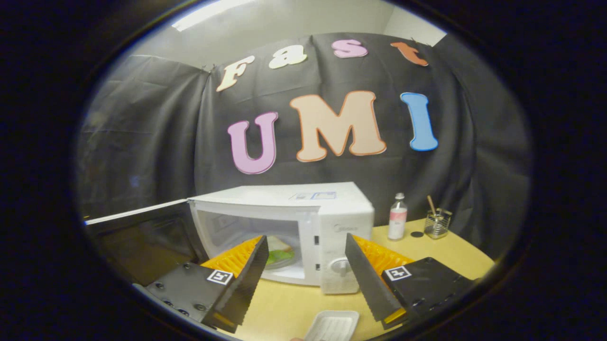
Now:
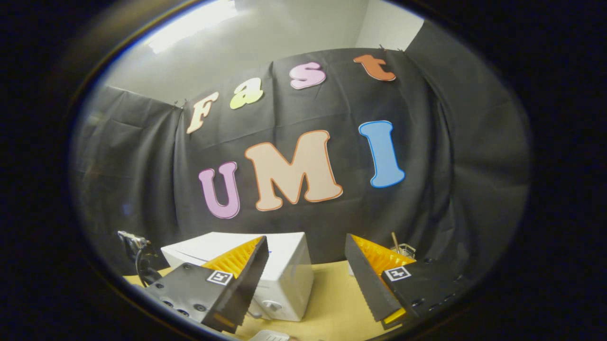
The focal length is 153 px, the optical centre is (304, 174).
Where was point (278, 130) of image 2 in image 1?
[324, 86]
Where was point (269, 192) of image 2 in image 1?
[313, 141]
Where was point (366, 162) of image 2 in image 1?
[406, 125]
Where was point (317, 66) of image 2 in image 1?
[358, 43]
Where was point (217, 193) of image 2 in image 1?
[248, 146]
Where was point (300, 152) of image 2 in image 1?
[348, 106]
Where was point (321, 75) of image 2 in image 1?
[363, 50]
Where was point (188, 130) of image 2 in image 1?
[219, 89]
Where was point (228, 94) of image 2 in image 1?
[266, 57]
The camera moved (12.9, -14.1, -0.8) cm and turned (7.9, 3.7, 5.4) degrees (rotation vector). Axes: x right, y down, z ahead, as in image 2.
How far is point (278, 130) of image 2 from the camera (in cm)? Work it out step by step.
In image 1: (324, 86)
Lens distortion: too large to triangulate
Estimated depth ≈ 63.1 cm
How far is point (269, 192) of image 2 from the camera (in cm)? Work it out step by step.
In image 1: (313, 141)
Lens distortion: small
With the camera's turn undone = (313, 141) rotated by (-7.9, -3.7, -5.4) degrees = (301, 162)
Disparity in x = 301 - 269 = 32 px
Pixels from centre = 301 - 304 = -3 px
Depth = (focal length · move right - pixels from centre · move ahead) / disparity = (153 · 12.9 - (-3) · (-0.8)) / 32 = (1973.7 - 2.4) / 32 = 1971.3 / 32 = 61.6 cm
